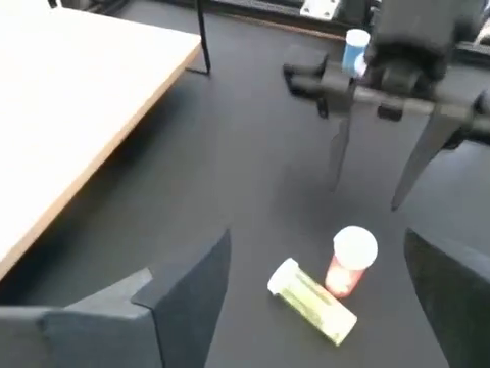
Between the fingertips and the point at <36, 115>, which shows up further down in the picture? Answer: The fingertips.
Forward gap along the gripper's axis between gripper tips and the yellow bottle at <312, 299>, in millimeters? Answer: 95 millimeters.
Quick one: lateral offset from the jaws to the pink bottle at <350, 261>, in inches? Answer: Right by 1.2 inches.
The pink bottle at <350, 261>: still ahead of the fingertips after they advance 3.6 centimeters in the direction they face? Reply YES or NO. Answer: YES.
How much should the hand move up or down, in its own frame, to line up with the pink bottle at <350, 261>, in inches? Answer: Down by 2.3 inches.
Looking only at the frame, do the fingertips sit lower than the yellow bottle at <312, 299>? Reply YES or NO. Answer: NO.
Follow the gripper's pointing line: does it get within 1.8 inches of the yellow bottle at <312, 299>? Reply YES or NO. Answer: NO.
